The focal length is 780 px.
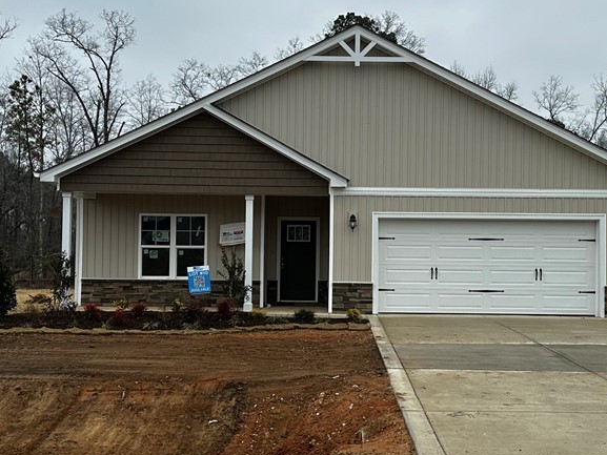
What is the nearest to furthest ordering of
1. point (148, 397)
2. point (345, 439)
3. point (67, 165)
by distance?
point (345, 439), point (148, 397), point (67, 165)

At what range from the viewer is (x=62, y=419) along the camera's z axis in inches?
346

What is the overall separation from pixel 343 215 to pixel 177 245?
3.83m

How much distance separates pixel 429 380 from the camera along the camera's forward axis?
908 centimetres

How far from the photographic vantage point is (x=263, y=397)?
29.6 feet

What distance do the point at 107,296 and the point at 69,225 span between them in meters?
1.79

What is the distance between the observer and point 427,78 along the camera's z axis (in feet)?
57.5

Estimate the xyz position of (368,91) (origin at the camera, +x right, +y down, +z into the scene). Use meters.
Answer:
(1.47, -3.05, 17.62)

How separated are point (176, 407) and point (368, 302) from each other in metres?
8.46

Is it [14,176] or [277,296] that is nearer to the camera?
[277,296]

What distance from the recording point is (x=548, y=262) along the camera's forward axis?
17.0 m

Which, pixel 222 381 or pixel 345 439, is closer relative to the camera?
pixel 345 439

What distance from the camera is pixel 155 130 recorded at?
1662cm

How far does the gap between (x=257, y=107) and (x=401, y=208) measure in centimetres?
399

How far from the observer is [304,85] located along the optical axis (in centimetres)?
1778

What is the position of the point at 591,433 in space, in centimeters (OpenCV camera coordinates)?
(255, 183, 679)

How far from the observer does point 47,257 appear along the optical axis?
17.3m

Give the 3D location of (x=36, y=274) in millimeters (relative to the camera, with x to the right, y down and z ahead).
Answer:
(-11004, 1959, 33197)

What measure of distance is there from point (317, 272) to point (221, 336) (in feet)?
16.9

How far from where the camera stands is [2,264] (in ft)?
50.7

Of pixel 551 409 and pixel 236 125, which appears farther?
pixel 236 125

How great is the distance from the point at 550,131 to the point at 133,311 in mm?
9548

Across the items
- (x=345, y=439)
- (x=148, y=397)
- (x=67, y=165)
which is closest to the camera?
(x=345, y=439)
